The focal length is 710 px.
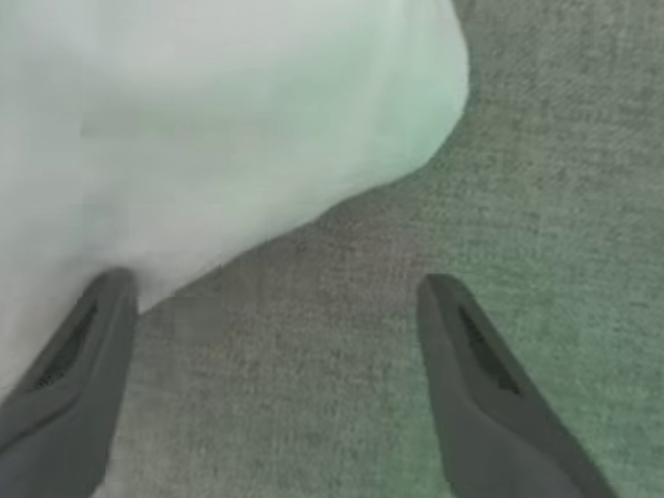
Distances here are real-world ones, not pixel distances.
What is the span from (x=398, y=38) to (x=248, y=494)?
0.075 m

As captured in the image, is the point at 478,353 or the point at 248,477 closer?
the point at 478,353

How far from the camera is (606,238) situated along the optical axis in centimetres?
11.3

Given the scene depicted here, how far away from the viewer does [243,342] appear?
0.113m

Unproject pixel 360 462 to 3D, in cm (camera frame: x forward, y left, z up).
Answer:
(11.6, -0.4, -3.3)

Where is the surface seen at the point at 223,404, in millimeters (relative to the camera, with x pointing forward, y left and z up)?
(114, 17, -24)

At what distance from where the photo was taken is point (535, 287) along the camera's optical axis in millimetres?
113

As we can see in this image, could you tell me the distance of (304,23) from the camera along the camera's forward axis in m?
0.076

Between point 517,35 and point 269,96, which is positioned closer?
point 269,96

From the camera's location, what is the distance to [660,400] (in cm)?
11.6

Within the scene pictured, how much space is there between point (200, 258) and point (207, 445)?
1.42 inches

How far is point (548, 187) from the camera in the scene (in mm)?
112

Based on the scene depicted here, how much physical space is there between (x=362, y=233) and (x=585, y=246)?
0.034m

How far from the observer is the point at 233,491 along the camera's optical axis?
0.116m

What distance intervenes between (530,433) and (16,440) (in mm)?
54

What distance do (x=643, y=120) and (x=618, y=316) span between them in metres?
0.030

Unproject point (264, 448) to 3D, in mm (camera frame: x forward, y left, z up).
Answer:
(115, 11, -31)

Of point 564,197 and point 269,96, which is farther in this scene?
point 564,197

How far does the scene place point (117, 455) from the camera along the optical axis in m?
0.115

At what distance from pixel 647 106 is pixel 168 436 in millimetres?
90

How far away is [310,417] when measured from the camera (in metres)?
0.115
